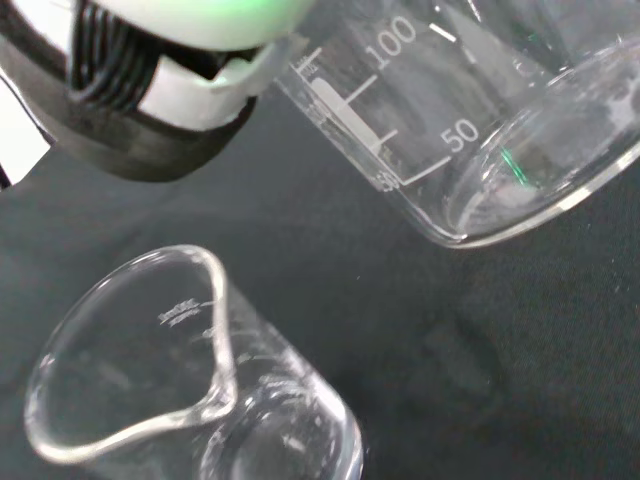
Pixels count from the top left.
Operator: What's the additional depth of the spot at (x=236, y=204) compared with the spot at (x=423, y=411)? No need to be exact.
Robot: 152 mm
Operator: What's the additional depth of the spot at (x=317, y=137) compared with the spot at (x=580, y=294)? No need to be exact.
Robot: 157 mm
Operator: What's the additional depth of the spot at (x=15, y=396) compared with the spot at (x=485, y=275)? No need to be exact.
Robot: 101 mm
Operator: Can you tell how far the spot at (x=267, y=130) is from the camera? No need to be exact.
Robot: 424 mm
Operator: Can you measure the spot at (x=580, y=294) to the spot at (x=317, y=137)? No need to be exact.
Robot: 205 mm
